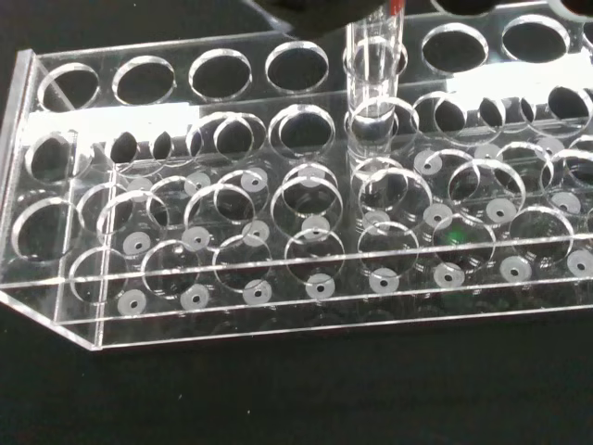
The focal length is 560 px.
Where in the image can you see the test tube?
[373,87]

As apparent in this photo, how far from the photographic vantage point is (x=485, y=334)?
206 millimetres

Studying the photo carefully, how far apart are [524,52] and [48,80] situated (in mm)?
199

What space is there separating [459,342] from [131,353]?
0.12 metres

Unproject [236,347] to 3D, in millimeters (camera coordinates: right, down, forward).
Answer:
(-23, 46, 210)

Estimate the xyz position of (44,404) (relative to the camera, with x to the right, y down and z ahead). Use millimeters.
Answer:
(-92, 66, 206)

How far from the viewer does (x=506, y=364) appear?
20.1 centimetres

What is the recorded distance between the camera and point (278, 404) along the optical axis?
7.90 inches

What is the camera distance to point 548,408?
0.19 m

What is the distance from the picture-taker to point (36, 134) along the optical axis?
17.3cm

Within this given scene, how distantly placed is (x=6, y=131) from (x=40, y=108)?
0.044 ft

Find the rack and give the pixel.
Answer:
[277, 233]

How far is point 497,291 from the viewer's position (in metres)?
0.21

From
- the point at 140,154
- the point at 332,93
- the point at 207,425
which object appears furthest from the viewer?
the point at 140,154

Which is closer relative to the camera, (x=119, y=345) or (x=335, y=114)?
(x=335, y=114)

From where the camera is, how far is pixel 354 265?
0.22 metres

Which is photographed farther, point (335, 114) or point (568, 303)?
point (568, 303)

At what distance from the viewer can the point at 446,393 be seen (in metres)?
0.20

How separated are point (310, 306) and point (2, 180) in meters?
0.11
